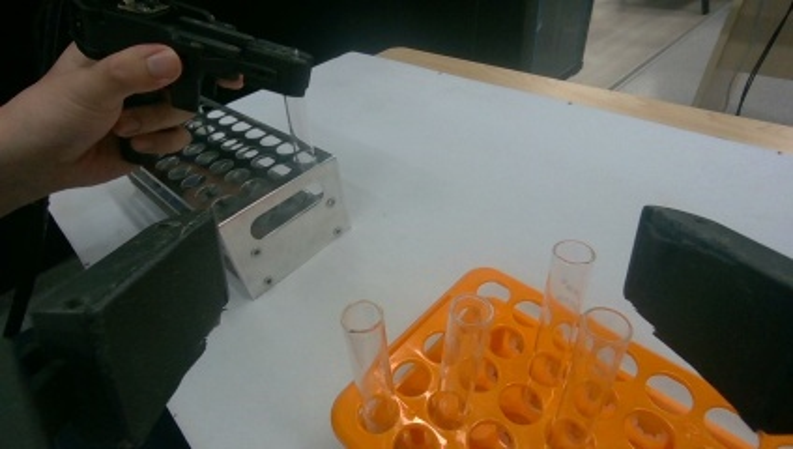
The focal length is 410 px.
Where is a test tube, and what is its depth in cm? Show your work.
Location: (361, 315)
Endpoints: (353, 369), (388, 363)
Apparent size = √((388 − 353)² + (369 − 363)²) = 36 px
Physical size ≈ 1.3 cm
Distance = focal length × physical size / apparent size = 410 × 1.3 / 36 = 14.8 cm
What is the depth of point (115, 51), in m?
0.231
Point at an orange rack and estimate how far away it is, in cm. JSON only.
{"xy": [648, 421], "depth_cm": 16.9}
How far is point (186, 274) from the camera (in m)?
0.072
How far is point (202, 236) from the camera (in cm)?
7.7
